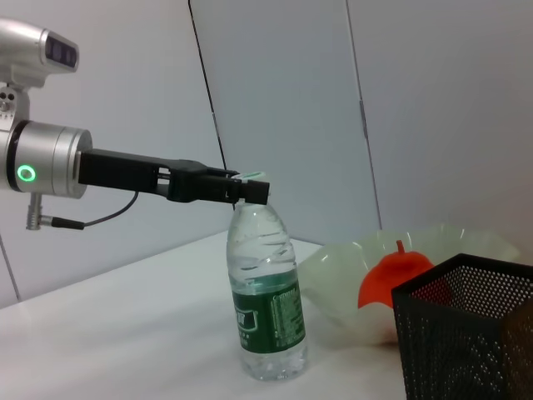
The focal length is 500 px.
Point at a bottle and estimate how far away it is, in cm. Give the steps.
Position in the image: (260, 252)
Opposite edges: (253, 204), (278, 378)
Size in the image = sqrt((278 - 253)^2 + (378 - 204)^2) = 176 px
Physical size: about 15.3 cm
Depth = focal length * physical size / size in the image = 500 * 15.3 / 176 = 43.5 cm
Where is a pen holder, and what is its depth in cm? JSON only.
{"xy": [463, 314], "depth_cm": 27.0}
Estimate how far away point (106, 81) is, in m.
0.84
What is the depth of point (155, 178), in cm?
40.8
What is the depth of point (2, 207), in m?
0.78
